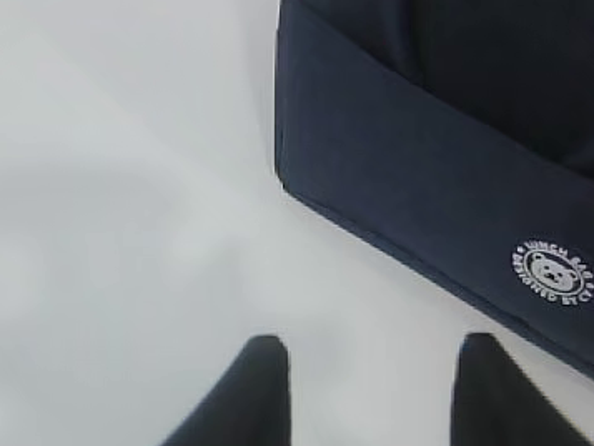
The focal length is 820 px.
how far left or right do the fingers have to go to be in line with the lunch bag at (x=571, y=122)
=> 4.5 centimetres right or so.
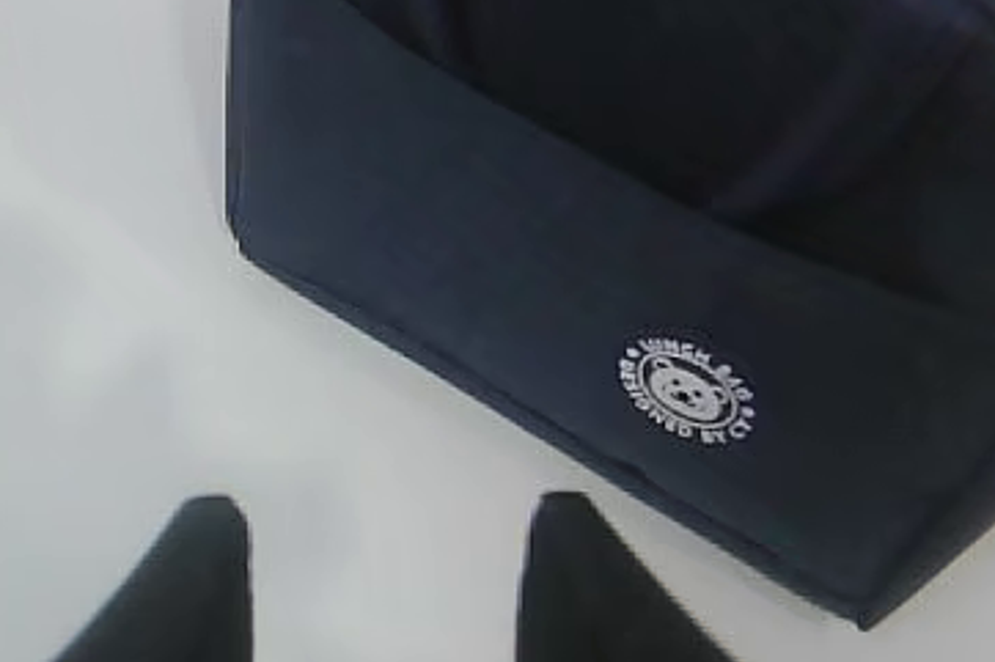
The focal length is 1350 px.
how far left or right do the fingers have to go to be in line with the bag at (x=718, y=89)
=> 4.4 centimetres right or so.
